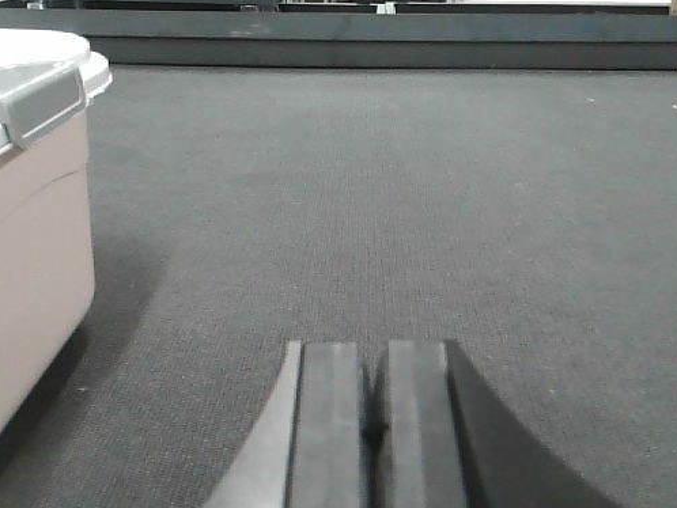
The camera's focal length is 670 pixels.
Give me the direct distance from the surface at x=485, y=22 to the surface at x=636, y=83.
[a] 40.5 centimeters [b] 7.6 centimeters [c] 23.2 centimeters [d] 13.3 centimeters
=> c
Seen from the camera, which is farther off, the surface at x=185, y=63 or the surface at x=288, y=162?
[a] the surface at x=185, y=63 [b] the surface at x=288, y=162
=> a
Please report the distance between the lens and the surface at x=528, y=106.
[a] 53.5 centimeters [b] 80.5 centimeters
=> b
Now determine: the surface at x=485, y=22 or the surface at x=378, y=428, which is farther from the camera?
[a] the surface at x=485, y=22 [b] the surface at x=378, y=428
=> a
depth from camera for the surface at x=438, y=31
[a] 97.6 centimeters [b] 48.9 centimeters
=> a
